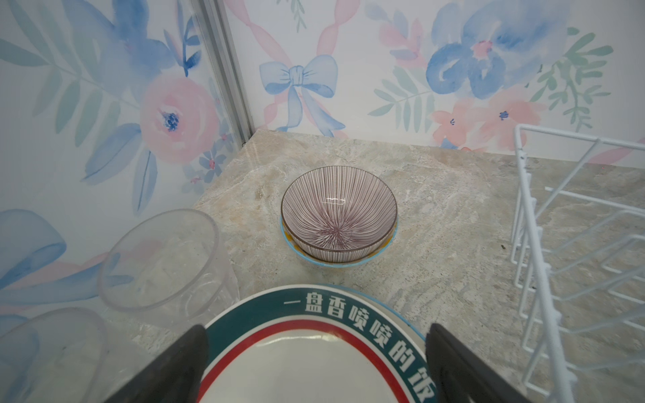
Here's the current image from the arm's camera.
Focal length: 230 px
In the gripper frame, how far must I translate up or down so I'm aligned with the dish rack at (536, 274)? Answer: Up: 0.5cm
Compute the distance along the gripper's forward axis from the finger tips to the dish rack. Answer: 2.8cm
which way to nudge the arm for the dish rack, left or right Answer: Right
